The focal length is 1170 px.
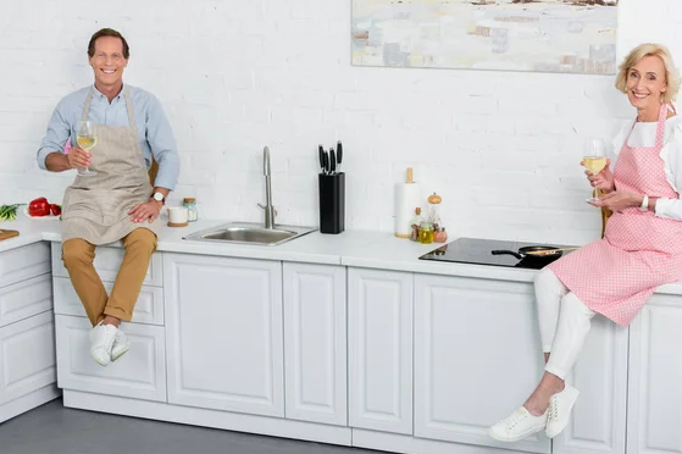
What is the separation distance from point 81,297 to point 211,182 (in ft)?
2.77

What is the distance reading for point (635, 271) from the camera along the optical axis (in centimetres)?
397

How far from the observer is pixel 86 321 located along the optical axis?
16.2 ft

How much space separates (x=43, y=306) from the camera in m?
5.04

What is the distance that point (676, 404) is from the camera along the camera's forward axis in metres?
4.04

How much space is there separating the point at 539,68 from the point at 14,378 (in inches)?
98.2

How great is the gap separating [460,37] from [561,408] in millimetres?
1538

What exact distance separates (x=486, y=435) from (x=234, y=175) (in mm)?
1659

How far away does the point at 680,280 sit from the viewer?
4.02 metres

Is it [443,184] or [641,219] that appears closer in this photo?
[641,219]

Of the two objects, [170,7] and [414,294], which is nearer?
[414,294]

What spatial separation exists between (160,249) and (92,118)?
676 mm

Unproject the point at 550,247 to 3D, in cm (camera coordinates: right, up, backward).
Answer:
(81, -8, -452)

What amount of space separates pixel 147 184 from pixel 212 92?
0.51 metres

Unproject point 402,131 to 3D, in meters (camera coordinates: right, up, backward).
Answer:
(0.25, 0.40, -4.85)

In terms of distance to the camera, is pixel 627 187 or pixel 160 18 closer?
pixel 627 187

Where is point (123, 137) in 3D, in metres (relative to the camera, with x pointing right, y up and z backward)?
(-0.91, 0.38, -4.93)

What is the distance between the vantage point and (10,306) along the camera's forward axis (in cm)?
485

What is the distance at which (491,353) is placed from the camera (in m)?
4.27

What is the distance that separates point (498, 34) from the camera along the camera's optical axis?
4.60 metres

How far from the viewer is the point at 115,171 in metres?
4.92
